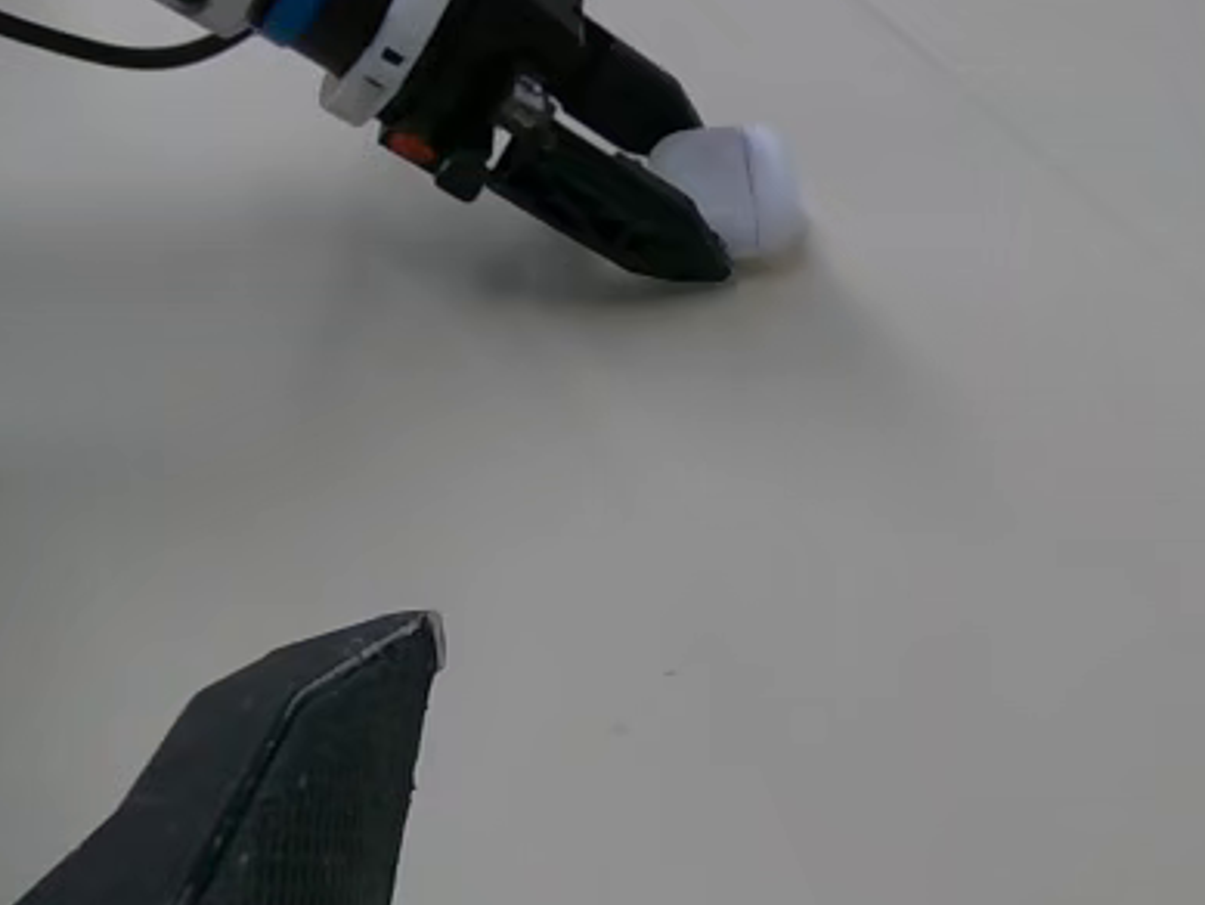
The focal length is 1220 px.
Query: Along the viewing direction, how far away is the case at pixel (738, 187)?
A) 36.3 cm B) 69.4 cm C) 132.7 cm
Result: A) 36.3 cm
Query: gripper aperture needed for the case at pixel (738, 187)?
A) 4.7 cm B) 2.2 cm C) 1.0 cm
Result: A) 4.7 cm
